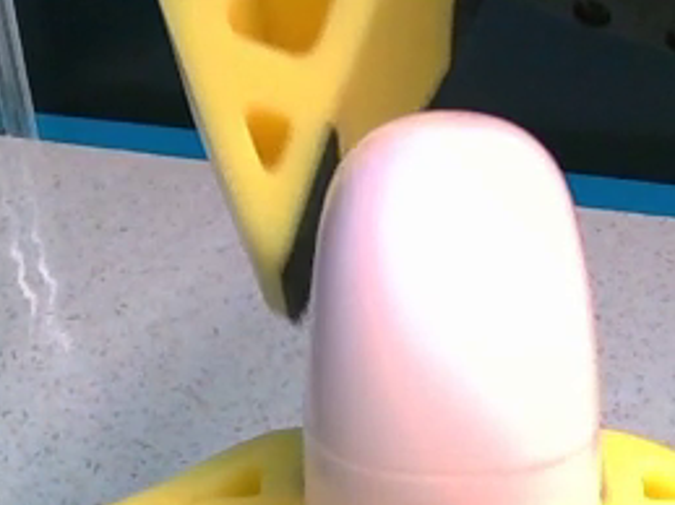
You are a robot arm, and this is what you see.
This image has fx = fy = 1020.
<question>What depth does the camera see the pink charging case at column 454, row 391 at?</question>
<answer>62 millimeters</answer>
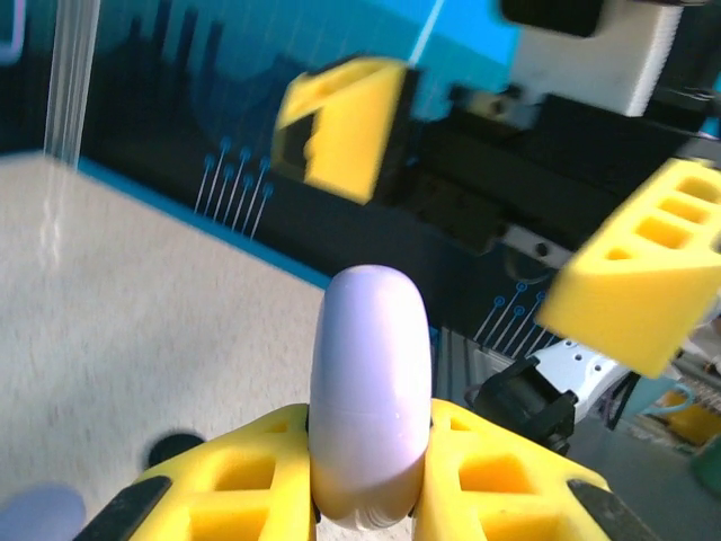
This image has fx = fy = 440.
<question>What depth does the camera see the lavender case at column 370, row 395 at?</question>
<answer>64 millimeters</answer>
